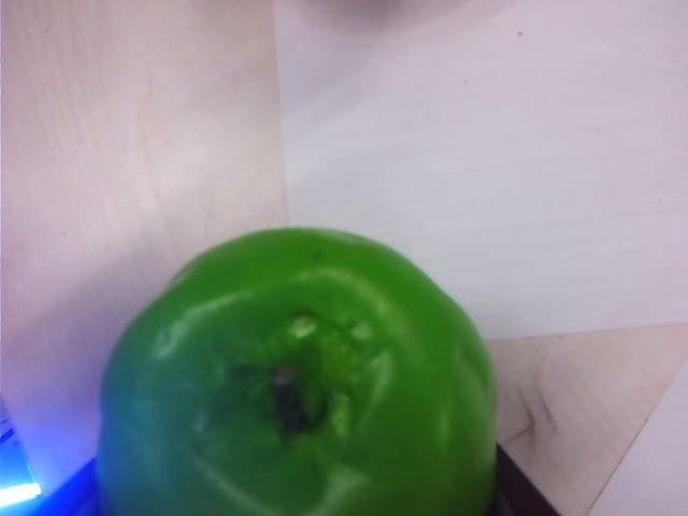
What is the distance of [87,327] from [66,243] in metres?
0.03

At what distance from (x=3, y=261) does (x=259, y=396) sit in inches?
5.22

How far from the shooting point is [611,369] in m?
0.14

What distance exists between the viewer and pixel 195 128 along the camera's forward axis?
16.6 cm

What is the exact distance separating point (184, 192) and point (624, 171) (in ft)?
0.46

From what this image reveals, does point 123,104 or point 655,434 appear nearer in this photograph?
point 655,434

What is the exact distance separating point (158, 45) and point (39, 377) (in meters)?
0.12

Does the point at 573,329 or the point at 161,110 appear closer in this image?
the point at 573,329

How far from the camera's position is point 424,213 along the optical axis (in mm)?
153

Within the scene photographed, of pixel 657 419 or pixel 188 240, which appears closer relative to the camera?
pixel 657 419

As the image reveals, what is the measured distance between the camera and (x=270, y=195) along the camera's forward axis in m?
0.16

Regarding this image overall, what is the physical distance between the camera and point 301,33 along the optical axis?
6.65 inches

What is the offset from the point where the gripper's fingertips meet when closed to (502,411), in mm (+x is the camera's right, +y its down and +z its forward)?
(52, 7, 44)

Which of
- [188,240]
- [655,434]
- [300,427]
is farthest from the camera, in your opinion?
[188,240]

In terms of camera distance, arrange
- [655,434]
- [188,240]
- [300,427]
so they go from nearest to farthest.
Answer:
[300,427], [655,434], [188,240]

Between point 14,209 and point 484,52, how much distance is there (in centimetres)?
16.6

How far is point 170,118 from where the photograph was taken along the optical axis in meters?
0.17

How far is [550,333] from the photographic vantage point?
0.467 ft

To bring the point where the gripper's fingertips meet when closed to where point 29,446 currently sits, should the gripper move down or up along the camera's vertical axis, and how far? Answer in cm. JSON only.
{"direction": "down", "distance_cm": 2.1}

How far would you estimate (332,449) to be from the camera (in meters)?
0.07

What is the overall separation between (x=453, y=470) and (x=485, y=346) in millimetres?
70

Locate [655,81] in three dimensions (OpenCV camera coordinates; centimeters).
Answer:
(9.6, -5.5, 15.4)

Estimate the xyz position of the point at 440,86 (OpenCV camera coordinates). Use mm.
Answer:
(29, -56, 160)

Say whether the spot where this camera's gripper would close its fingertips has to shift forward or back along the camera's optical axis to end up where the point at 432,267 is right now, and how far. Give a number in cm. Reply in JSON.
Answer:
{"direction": "forward", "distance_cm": 5.4}

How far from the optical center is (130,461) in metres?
0.08

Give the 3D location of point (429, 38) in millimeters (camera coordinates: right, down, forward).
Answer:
(26, -73, 164)

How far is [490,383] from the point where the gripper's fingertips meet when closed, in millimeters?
66
